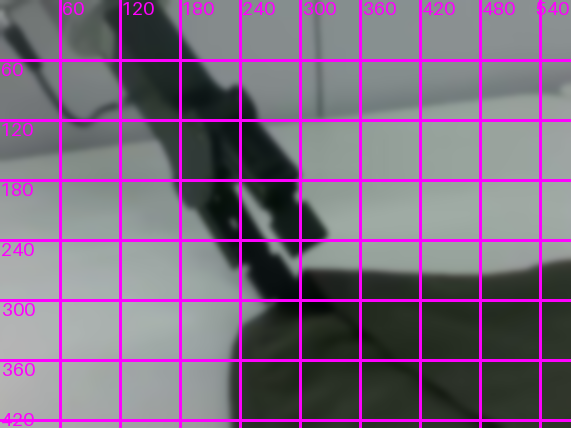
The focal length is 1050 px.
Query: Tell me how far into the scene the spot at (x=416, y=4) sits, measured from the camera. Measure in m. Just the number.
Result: 0.867
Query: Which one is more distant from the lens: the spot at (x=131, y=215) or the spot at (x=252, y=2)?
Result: spot at (x=252, y=2)
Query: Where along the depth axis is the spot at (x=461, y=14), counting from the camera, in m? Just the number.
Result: 0.884
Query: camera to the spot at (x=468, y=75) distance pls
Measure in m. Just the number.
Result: 0.907
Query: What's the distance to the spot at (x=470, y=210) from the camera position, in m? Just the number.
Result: 0.638
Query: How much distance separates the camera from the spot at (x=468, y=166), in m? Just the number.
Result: 0.719
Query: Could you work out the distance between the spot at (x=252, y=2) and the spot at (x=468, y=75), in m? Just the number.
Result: 0.207
